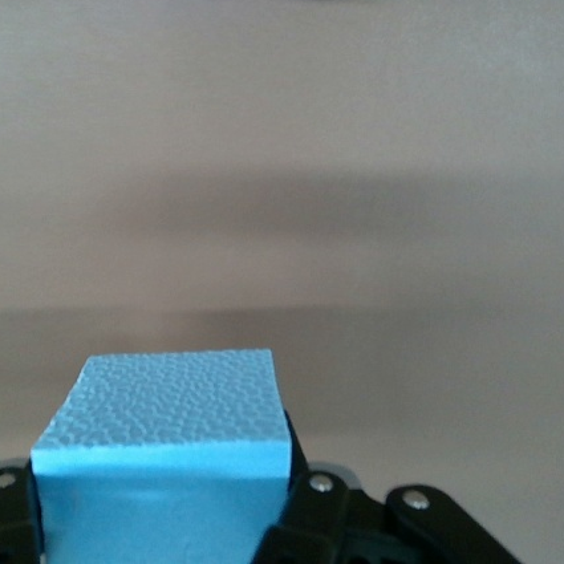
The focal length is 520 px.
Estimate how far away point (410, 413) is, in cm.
27.2
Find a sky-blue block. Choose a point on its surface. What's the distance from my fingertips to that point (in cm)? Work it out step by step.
Where the fingertips would meet: pixel (180, 434), depth ≈ 16.4 cm
Sky-blue block: pixel (162, 458), depth ≈ 12.3 cm
Forward = object depth - fingertip depth = 12.3 - 16.4 = -4.1 cm
Right of the fingertips ≈ -0.2 cm
Down from the fingertips ≈ -0.9 cm
Total distance = √(forward² + right² + down²) = √((-4.1)² + (-0.2)² + (-0.9)²) = 4.2 cm
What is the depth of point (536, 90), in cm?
23.6
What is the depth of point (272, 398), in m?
0.146
